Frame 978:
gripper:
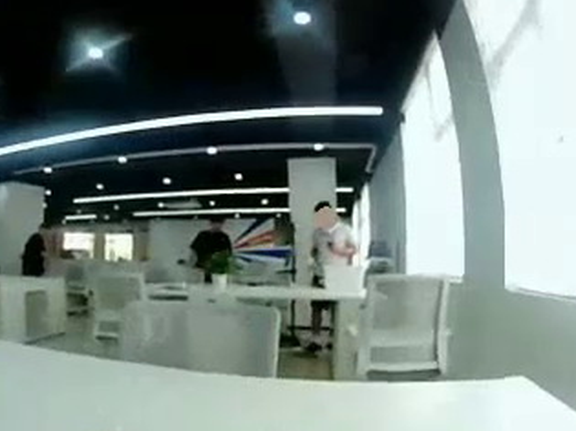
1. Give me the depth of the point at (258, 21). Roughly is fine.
The depth is 2.7 m.
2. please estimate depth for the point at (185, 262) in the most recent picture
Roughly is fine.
4.7 m from the camera.
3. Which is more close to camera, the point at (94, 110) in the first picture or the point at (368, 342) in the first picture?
The point at (368, 342) in the first picture, it seems.
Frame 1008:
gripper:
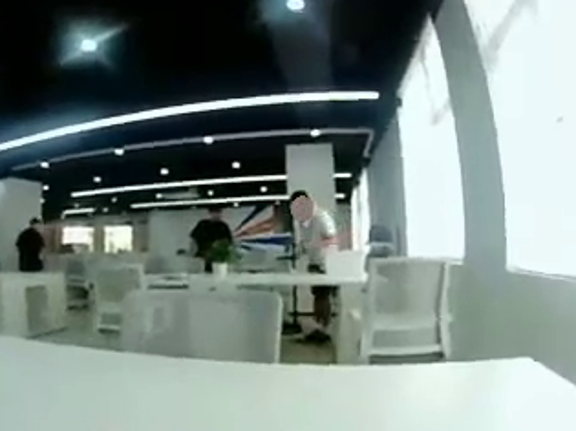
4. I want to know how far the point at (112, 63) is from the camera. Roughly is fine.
About 3.0 m from the camera.
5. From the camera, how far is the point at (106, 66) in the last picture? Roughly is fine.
The point at (106, 66) in the last picture sits about 3.0 m away.
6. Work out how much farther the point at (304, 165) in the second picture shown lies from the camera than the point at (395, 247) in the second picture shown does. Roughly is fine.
Something like 0.9 m.
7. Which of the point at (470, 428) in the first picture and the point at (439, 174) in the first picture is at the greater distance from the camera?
I'd go with the point at (439, 174) in the first picture.
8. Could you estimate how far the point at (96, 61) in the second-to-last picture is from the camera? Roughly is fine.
It's roughly 2.8 m from the lens.
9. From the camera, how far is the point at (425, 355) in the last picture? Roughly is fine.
The camera is 1.9 m from the point at (425, 355) in the last picture.
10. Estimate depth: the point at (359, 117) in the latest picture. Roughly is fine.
Somewhere near 4.8 m.
